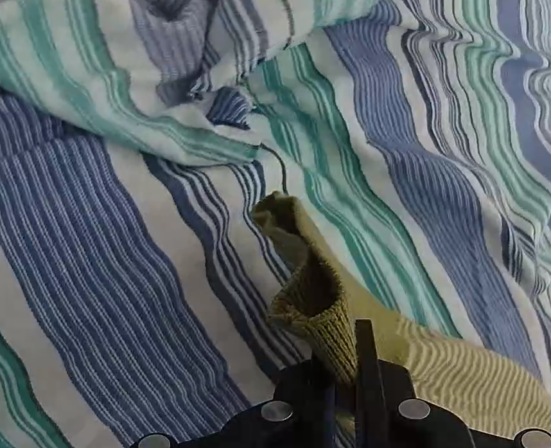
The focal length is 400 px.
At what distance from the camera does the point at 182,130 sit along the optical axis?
0.539 feet

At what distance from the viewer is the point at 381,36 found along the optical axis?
0.23m

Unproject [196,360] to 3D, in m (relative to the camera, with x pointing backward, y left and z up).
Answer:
(-0.139, 0.030, -0.050)

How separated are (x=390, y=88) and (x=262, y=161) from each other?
0.11 m

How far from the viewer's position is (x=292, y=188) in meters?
0.20

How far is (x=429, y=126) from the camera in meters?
0.26

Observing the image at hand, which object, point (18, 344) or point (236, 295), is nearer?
point (18, 344)

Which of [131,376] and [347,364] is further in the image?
[131,376]

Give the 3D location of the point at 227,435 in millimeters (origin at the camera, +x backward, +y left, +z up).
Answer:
(-71, 11, -42)

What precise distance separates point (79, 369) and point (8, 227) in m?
0.05

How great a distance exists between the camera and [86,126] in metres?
0.14

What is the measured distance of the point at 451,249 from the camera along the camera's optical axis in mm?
238

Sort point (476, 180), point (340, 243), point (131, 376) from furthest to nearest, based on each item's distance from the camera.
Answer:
point (476, 180) → point (340, 243) → point (131, 376)

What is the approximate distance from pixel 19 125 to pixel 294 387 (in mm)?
135

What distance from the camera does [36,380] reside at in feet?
0.35

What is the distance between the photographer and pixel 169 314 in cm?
13.9

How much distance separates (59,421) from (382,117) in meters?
0.23

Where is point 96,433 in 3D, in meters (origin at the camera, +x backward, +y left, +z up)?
(-0.111, 0.063, -0.069)

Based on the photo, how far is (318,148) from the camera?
0.21 metres

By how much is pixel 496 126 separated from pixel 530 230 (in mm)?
99

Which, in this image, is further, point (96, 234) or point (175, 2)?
point (175, 2)

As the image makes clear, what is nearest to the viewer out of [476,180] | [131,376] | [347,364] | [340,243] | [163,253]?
[347,364]

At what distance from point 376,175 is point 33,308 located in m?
0.18
